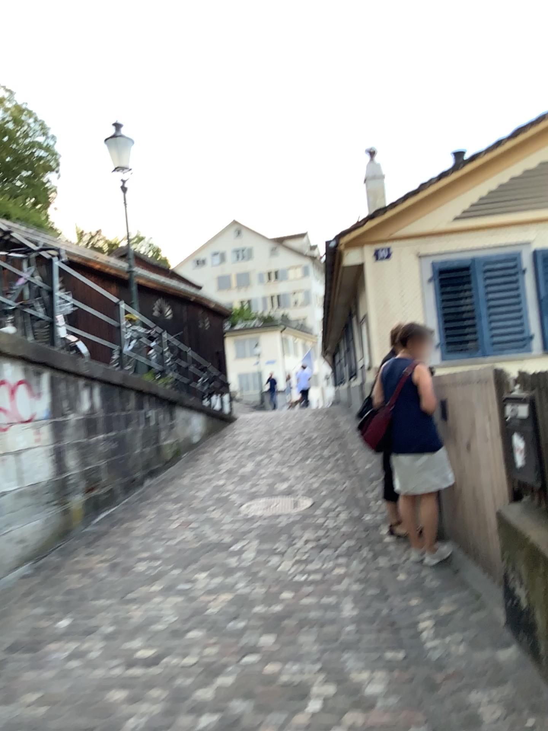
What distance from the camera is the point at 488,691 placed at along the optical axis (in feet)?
7.97

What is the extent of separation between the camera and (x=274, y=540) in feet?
15.4

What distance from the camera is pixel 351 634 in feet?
10.1

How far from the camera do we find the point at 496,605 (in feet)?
10.2

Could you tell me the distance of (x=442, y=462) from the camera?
13.3 ft

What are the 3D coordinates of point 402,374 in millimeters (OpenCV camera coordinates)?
(869, 110, 4062)

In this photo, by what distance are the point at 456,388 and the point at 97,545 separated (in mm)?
3122

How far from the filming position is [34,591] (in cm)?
393

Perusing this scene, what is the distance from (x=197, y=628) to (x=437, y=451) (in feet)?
6.20

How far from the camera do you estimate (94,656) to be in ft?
9.78

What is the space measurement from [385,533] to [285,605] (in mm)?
1377

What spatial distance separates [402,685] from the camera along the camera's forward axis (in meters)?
2.56

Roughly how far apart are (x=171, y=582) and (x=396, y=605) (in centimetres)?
148

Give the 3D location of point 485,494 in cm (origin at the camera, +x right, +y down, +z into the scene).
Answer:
(109, 70, 312)

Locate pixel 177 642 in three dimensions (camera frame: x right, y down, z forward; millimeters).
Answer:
(-487, 1448, 3082)

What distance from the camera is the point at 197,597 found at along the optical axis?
12.1 ft
